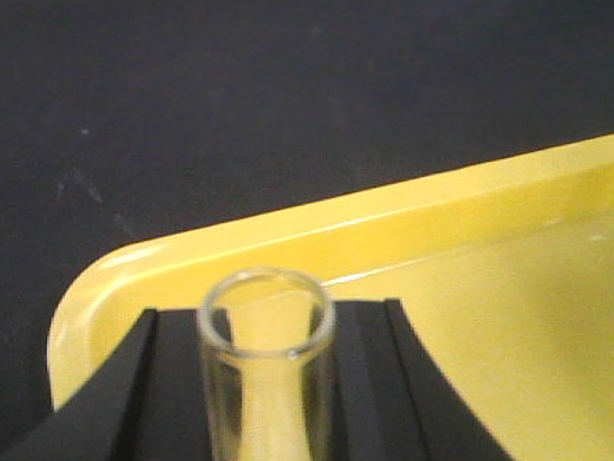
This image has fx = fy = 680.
State how much farther from the camera point <281, 335> is than point <33, 449>.
Answer: 3.1 cm
By what amount is point <591, 24> deeper than point <257, 258>?
Answer: 13.0 cm
how far past point <166, 277> is point <260, 141>, depth-wise
Answer: 6.9 cm
Is point <445, 204> less than 50 cm away from where the picture was taken? Return a boolean.
Answer: true
Please compute the straight-line distance between point <33, 449> and point <591, 24>.
Answer: 40.1 cm
what is distance between point <281, 335> and point <166, 277>
Answer: 15.9 cm
